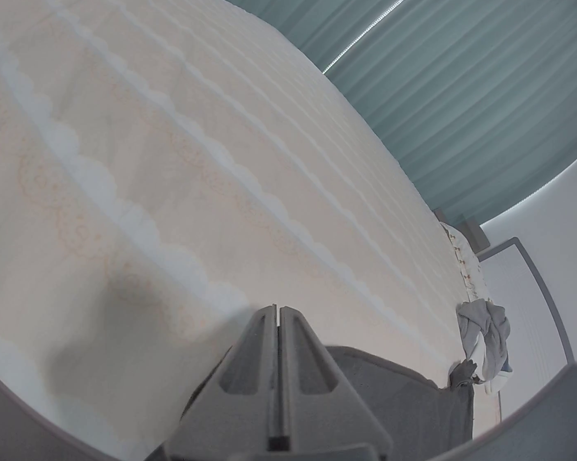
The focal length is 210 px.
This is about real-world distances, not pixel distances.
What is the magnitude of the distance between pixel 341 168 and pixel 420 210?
61.4 cm

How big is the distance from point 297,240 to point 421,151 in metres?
1.51

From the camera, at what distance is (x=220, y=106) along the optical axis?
16.0 cm

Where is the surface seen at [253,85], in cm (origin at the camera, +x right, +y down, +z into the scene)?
(-4.3, -18.2, 22.7)

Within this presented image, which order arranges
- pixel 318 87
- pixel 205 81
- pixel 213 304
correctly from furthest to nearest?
pixel 318 87 > pixel 205 81 > pixel 213 304

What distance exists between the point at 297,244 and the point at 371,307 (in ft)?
0.33

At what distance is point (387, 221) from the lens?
0.34m

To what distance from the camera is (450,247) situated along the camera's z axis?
0.98 m

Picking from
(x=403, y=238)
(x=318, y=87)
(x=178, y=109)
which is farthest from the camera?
(x=318, y=87)

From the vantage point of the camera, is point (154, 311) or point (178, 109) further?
point (178, 109)

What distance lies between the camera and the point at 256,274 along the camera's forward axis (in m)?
0.12

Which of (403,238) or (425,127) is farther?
(425,127)

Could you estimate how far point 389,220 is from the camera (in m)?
0.35

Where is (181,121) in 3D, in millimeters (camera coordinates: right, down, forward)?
(-73, -73, 122)

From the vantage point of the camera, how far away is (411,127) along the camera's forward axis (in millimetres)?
1167

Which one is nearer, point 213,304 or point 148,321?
point 148,321

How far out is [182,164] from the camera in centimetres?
11.1

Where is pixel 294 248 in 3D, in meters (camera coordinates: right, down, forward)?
(0.004, 0.013, 0.150)

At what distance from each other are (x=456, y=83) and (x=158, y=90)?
1.56 meters

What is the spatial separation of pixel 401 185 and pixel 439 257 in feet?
0.86

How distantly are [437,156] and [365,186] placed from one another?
4.401 feet

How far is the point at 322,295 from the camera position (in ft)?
0.49

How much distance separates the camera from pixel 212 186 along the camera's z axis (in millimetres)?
121
